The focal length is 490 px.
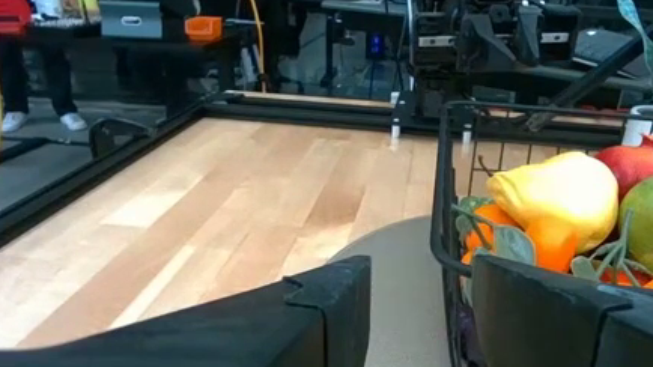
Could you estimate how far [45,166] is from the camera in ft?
8.947

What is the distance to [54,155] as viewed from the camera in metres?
2.860

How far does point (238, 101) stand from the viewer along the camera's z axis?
0.857 meters

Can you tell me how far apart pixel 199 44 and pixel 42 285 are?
177.4 cm

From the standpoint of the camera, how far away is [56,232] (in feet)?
1.571

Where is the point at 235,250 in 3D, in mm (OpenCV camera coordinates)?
(-81, 61, 453)

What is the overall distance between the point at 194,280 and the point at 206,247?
51 millimetres

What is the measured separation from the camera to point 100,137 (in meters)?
0.676

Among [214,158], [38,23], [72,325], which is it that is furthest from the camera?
[38,23]

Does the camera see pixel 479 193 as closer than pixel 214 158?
Yes

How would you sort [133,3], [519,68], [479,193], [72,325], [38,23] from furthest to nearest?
[38,23] → [133,3] → [479,193] → [519,68] → [72,325]

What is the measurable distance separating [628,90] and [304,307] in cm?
101.3

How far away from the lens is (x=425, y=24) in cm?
51.8

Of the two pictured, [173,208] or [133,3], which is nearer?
[173,208]

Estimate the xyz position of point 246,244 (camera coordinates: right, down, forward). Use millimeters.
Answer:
(-73, 57, 461)

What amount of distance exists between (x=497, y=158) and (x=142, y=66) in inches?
105.08

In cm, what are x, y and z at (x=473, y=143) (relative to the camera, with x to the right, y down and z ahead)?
(22.0, -5.9, 71.1)

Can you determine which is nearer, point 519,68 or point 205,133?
point 519,68

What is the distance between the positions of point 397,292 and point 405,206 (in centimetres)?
15.7

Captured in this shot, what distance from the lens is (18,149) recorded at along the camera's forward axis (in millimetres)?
2921

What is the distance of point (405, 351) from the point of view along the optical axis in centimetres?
33.3

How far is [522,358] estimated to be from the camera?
0.078m

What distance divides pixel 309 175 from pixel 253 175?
0.221ft
